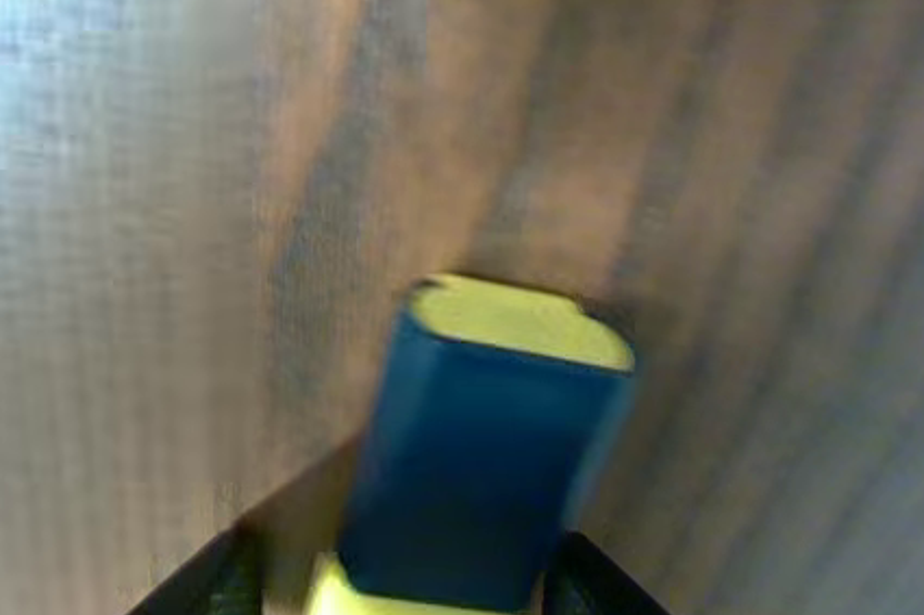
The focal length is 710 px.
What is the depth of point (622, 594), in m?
0.074
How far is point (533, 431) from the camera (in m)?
0.068
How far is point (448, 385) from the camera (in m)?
0.066
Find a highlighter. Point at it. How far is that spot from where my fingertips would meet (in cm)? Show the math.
Where the fingertips would meet: at (390, 567), depth: about 9.5 cm
Highlighter: at (509, 379), depth: about 6.6 cm
Ahead = object depth - fingertip depth = 6.6 - 9.5 = -2.9 cm
Right of the fingertips: about 1.1 cm
Down from the fingertips: about -2.8 cm
Straight-line distance = sqrt(ahead^2 + right^2 + down^2) = sqrt((-2.9)^2 + 1.1^2 + (-2.8)^2) = 4.2 cm
